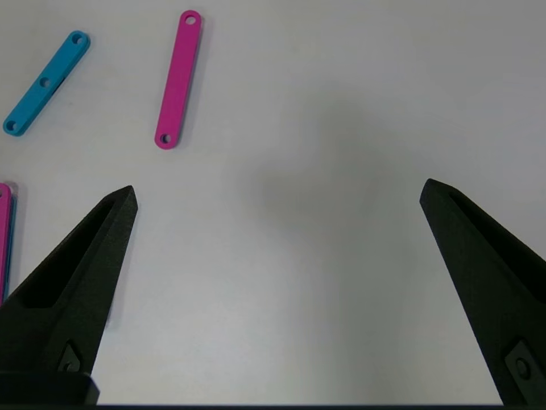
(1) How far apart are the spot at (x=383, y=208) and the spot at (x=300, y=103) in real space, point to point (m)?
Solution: Straight line: 0.119 m.
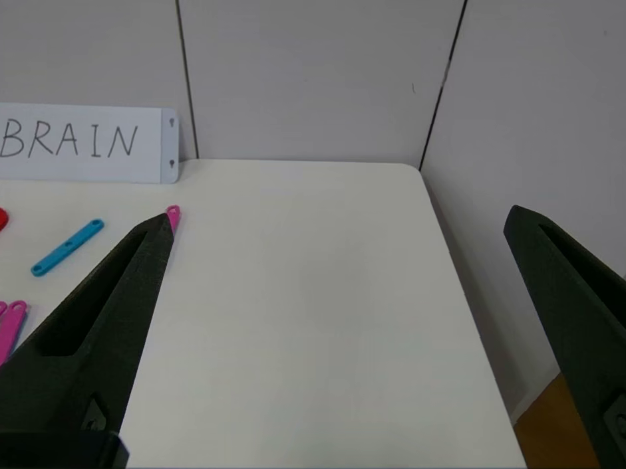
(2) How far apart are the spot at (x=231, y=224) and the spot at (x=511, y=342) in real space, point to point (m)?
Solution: Straight line: 0.434 m.
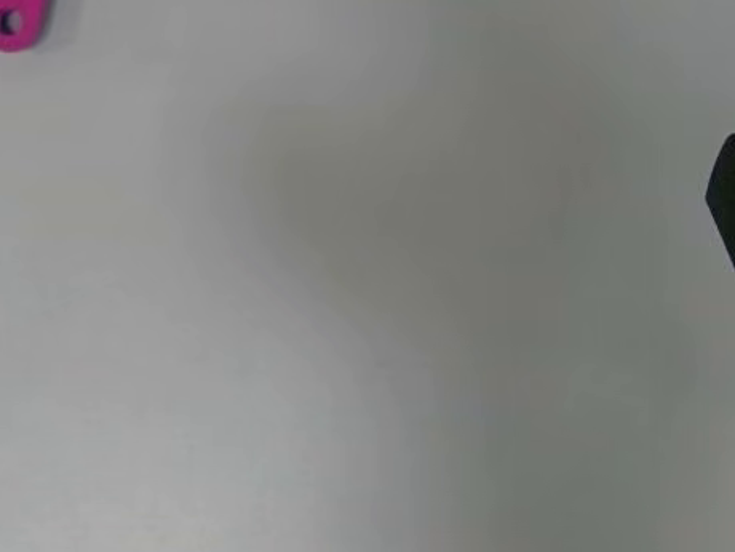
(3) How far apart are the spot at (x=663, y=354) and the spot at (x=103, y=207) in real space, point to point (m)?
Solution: Straight line: 0.181 m.
